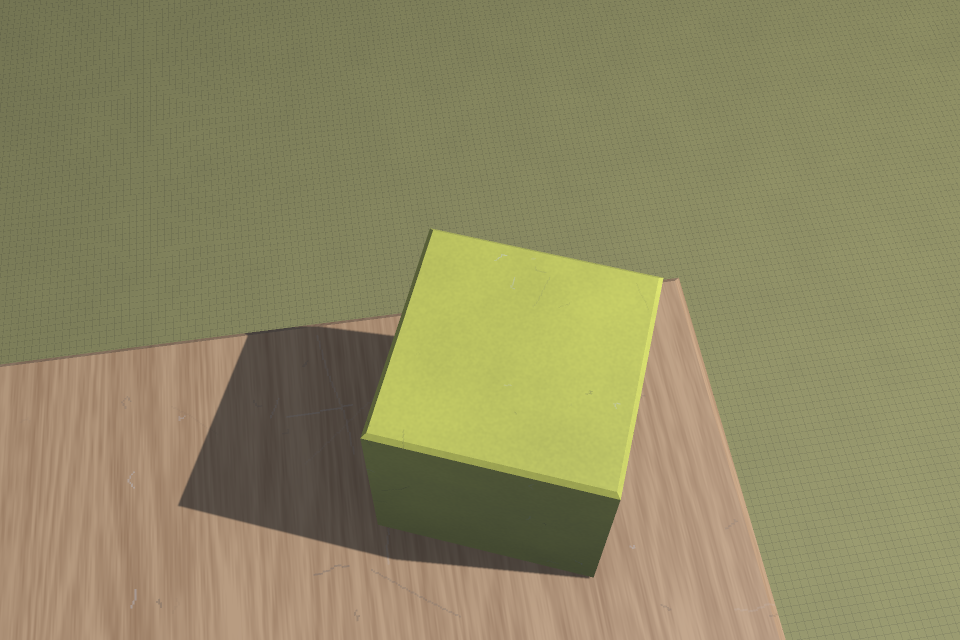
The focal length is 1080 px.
How much farther into the scene does the surface at (x=6, y=92) lie than the block near (x=510, y=401)? Answer: Estimated 1187 millimeters.
Compare the surface at (x=935, y=281) with the surface at (x=580, y=382): which one is closer to the camera? Answer: The surface at (x=580, y=382) is nearer the lens.
At what distance from the camera does the surface at (x=826, y=443) appear? Answer: I'd estimate 1168 millimeters.
